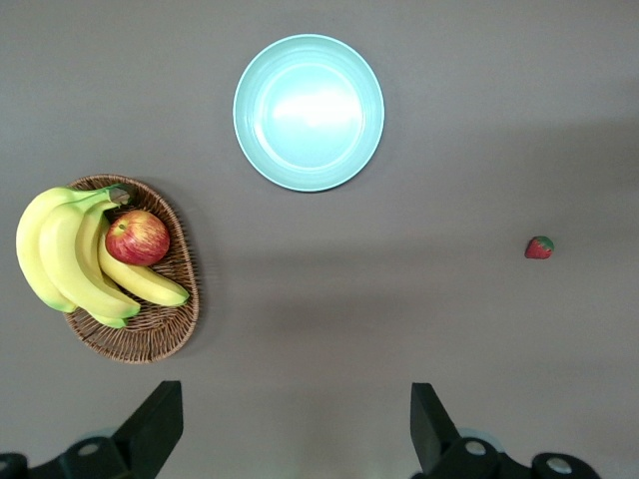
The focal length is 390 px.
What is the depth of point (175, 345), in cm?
56.3
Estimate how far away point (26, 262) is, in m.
0.471
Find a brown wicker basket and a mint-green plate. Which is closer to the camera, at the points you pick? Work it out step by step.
Brown wicker basket: at (151, 333), depth ≈ 57.8 cm
Mint-green plate: at (309, 111), depth ≈ 51.9 cm
Comparison: 51.9 < 57.8
Closer to the camera: mint-green plate
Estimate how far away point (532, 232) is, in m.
0.548
